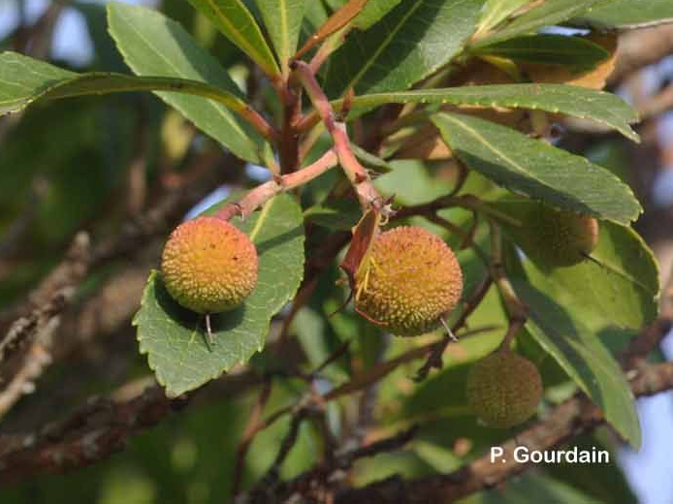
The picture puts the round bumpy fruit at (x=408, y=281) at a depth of 13.6 inches.
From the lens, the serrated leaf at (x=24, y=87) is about 14.3 inches away.
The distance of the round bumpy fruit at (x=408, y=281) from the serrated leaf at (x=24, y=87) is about 2.7 inches.
